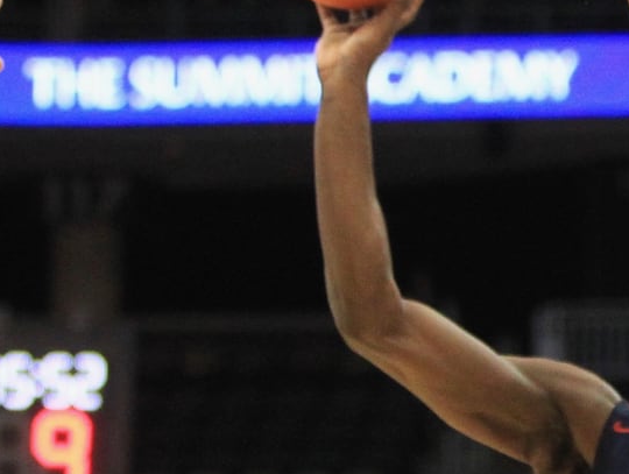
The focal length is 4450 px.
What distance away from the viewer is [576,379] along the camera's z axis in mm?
8133

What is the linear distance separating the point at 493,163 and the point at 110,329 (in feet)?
47.4

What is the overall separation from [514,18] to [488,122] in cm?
146

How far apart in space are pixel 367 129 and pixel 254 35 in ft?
84.7

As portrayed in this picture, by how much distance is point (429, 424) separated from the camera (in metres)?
36.2

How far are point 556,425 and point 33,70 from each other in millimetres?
25889

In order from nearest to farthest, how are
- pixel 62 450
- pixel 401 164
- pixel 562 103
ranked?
pixel 62 450, pixel 562 103, pixel 401 164

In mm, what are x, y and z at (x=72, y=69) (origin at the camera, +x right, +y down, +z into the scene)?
(-1831, -1271, 33679)

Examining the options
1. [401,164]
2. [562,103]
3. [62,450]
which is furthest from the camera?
[401,164]

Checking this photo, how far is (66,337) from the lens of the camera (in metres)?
25.6

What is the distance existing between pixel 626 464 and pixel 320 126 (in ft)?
2.69

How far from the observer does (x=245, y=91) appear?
33.3 meters

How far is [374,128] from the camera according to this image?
1367 inches

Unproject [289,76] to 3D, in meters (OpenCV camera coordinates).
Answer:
(-0.19, -1.20, 33.19)

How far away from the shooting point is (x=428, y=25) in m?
33.3

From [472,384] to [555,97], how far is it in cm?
2485

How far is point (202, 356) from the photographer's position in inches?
1513

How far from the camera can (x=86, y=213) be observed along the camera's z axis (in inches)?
1493

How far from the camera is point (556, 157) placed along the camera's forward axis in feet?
126

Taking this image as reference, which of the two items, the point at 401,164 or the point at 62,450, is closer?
the point at 62,450

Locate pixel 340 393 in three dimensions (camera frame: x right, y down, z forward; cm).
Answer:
(22, 131, 3727)

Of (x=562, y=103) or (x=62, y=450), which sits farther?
(x=562, y=103)
